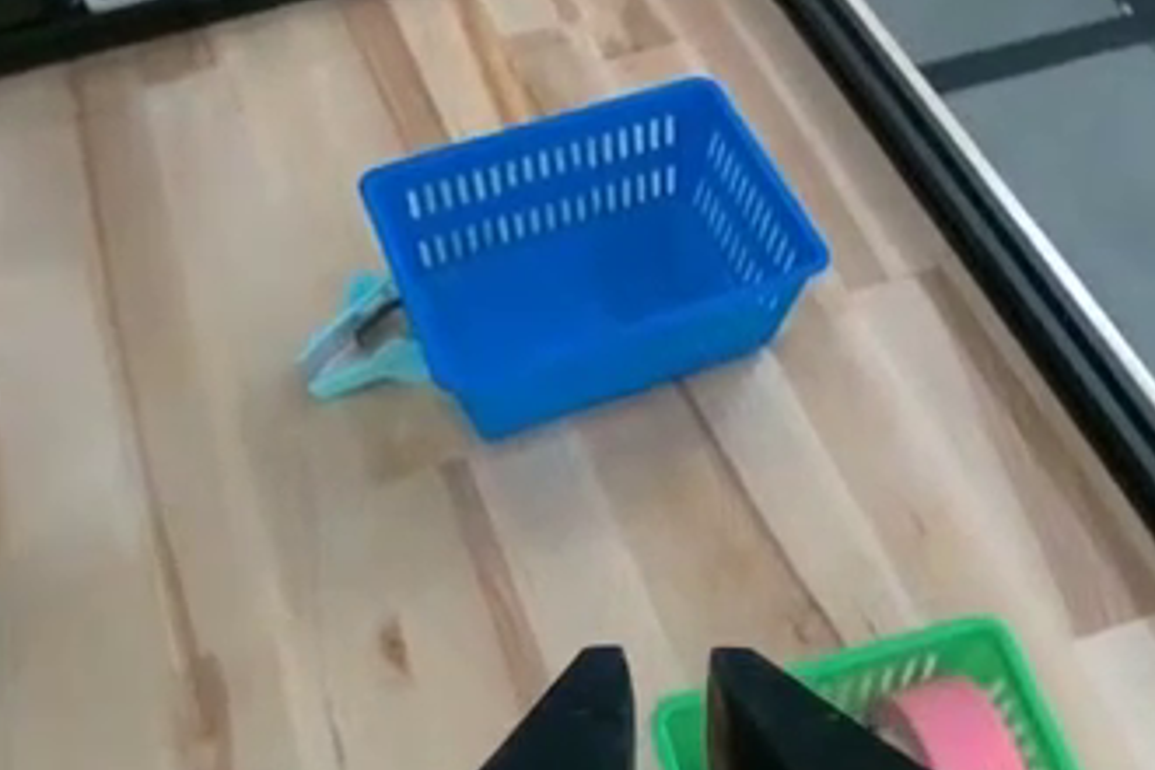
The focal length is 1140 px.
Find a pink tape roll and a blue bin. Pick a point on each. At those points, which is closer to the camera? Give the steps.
Pink tape roll: at (943, 712), depth: about 32.9 cm
Blue bin: at (600, 239), depth: about 50.2 cm
Depths: 32.9 < 50.2
Answer: pink tape roll
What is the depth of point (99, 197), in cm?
52.5
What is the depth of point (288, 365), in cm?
47.4
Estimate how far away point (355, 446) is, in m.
0.454
